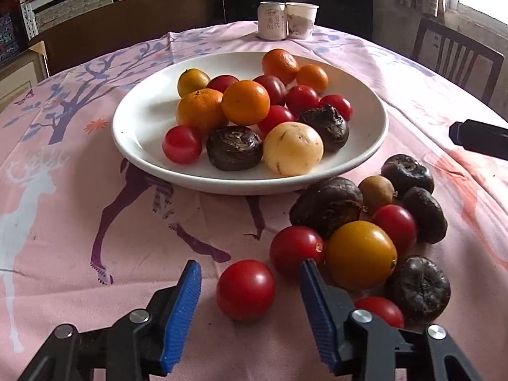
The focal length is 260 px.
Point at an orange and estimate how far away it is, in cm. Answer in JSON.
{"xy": [244, 100], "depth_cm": 18.1}
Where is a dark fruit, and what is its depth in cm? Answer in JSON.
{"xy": [424, 207], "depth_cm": 13.6}
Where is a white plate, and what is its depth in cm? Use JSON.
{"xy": [145, 114], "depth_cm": 24.3}
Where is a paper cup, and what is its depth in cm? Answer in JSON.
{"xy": [301, 15], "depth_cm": 45.5}
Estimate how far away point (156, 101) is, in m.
0.259
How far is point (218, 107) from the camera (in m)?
0.194
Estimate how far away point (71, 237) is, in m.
0.163
